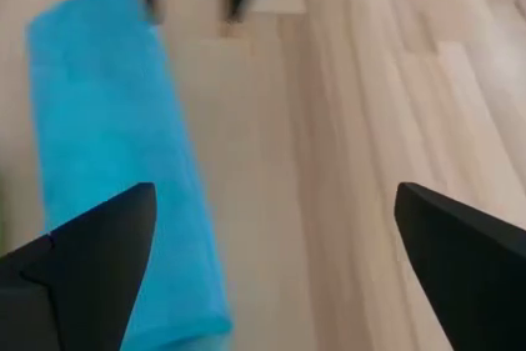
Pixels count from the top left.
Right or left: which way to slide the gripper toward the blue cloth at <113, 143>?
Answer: Left.
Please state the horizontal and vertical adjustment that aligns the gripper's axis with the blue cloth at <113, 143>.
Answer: Left: 7.7 cm / down: 2.2 cm.
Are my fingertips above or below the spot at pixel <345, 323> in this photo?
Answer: Above.
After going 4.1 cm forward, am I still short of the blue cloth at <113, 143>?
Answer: Yes.
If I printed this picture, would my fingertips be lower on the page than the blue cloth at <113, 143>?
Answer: Yes.
